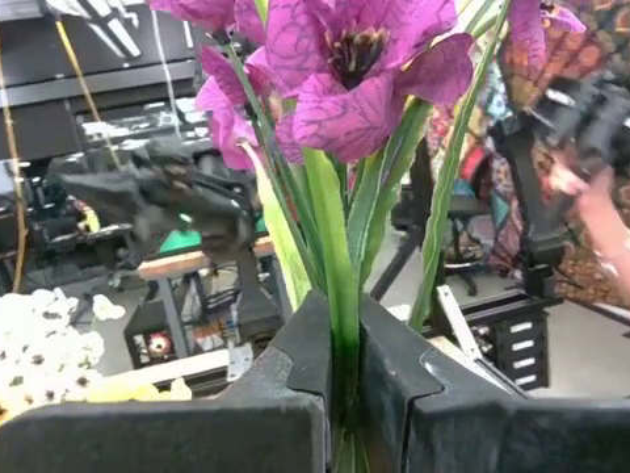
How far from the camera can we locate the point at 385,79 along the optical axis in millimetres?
86

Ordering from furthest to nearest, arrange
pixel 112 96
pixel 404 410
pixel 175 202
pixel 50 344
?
pixel 112 96 > pixel 175 202 > pixel 50 344 > pixel 404 410

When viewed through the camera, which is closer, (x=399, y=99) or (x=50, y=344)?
(x=399, y=99)

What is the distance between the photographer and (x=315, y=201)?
0.09 meters

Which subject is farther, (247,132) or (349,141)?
(247,132)

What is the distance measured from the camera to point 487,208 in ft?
11.10

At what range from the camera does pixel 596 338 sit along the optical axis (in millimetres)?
2363

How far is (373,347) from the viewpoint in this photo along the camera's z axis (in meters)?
0.08

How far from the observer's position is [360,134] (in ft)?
0.28

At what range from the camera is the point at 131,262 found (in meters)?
4.05

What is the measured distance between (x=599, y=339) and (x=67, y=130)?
4384 mm

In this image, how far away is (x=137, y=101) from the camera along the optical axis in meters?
3.98

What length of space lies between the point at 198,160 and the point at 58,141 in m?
4.06

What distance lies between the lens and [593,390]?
1.95 m

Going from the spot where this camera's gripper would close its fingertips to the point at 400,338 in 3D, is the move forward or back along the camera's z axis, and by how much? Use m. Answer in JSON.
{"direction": "back", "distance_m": 0.030}

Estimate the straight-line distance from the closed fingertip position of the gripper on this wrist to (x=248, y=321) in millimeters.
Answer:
695

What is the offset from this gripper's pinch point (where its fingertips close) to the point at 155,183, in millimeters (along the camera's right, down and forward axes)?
(-186, -80, 362)

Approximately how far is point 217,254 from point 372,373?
0.53 m

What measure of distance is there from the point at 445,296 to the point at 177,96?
3.87 metres

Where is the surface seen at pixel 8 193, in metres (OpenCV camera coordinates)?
(-2.720, -0.379, 3.652)

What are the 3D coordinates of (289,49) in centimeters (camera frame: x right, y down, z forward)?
(-0.5, -3.8, 8.6)

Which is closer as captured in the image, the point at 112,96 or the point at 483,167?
the point at 483,167

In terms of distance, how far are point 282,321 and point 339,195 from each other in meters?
0.73

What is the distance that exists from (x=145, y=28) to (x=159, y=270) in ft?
9.65

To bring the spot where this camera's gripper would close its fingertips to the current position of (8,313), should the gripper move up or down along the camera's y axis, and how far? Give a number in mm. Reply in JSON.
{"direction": "down", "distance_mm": 49}

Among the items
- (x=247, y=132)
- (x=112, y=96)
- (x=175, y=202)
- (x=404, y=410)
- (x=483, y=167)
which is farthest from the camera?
(x=112, y=96)

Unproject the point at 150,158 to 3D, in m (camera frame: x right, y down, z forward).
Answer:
(-0.194, -0.092, 0.494)
